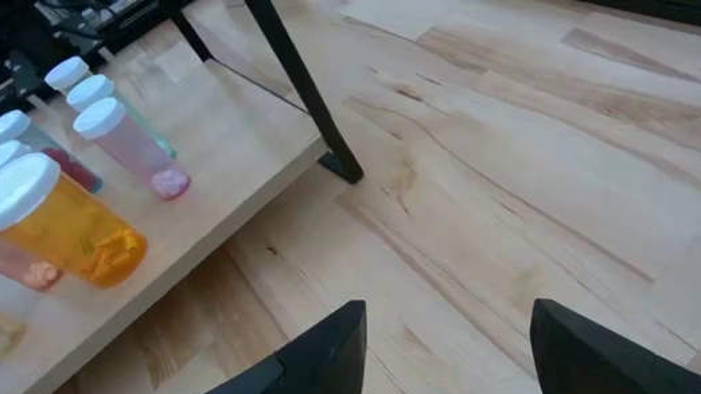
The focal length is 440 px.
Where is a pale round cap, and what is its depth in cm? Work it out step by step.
Location: (96, 88)
Opposite edges: (69, 103), (109, 81)
Span in the image = sqrt((109 - 69)^2 + (103 - 81)^2) = 46 px
Actual span ≈ 2.6 cm
Depth = focal length * actual span / span in the image = 440 * 2.6 / 46 = 24.9 cm
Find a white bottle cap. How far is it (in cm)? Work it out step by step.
Location: (101, 116)
Opposite edges: (83, 136), (118, 101)
Span in the image = sqrt((118 - 83)^2 + (136 - 101)^2) = 49 px
Actual span ≈ 2.6 cm
Depth = focal length * actual span / span in the image = 440 * 2.6 / 49 = 23.3 cm
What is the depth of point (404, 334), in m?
0.224
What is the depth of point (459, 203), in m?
0.261
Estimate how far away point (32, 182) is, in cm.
20.5
